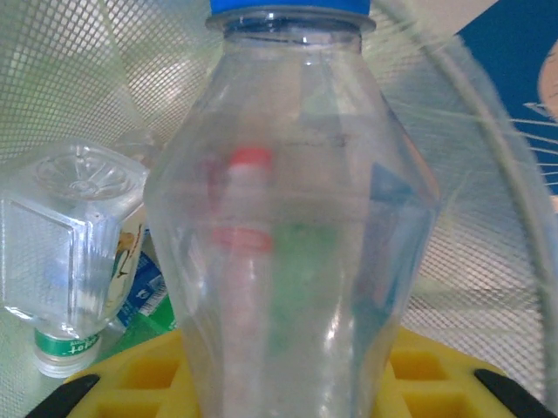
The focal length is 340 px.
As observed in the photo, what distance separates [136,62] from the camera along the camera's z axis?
0.175 metres

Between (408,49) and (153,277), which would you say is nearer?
(408,49)

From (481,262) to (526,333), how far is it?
36 mm

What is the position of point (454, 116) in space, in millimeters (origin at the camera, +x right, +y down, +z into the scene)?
(89, -47, 173)

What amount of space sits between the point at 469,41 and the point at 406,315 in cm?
17.6

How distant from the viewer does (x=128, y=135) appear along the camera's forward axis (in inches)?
8.38

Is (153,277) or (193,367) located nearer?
(193,367)

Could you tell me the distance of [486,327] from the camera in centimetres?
16.9

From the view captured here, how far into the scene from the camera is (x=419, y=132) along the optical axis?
0.185m

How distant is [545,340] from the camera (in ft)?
0.481

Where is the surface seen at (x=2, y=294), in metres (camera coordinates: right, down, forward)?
(-0.143, 0.045, 0.175)

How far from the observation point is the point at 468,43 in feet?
0.704

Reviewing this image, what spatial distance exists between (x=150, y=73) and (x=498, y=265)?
206 mm

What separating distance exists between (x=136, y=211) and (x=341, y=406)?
0.508 feet

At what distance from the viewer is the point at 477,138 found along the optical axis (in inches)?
6.68

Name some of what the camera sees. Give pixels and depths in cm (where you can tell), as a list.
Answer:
- bin (488,253): 16.9 cm
- clear plastic bottle (292,218)

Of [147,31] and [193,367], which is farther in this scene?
[147,31]

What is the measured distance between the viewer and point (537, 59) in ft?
0.684
